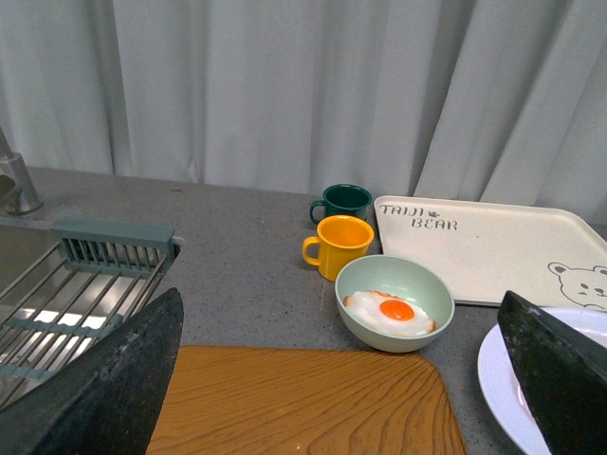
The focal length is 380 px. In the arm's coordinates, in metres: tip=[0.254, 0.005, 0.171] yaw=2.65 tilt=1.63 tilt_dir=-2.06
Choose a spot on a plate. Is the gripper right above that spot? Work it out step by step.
Plate: pixel (498, 380)
Going straight down, the gripper lands: below the picture
Gap right in the picture ~ 0.189 m
Gap up in the picture ~ 0.182 m
Picture right, in the arm's axes = (cos(yaw), sin(yaw)) = (cos(2.65), sin(2.65)) = (-0.882, 0.472)
Picture up, in the arm's axes = (-sin(yaw), cos(yaw)) = (-0.472, -0.882)
Move = gap right * picture right + gap up * picture up = 0.189 * (-0.882, 0.472) + 0.182 * (-0.472, -0.882) = (-0.253, -0.071) m
New position = tip + move = (0.254, 0.005) + (-0.253, -0.071) = (0.001, -0.066) m
Distance to move = sqrt((-0.253)**2 + (-0.071)**2) = 0.263 m
Lined up (within 0.02 m)? 0.263 >= 0.02, so no
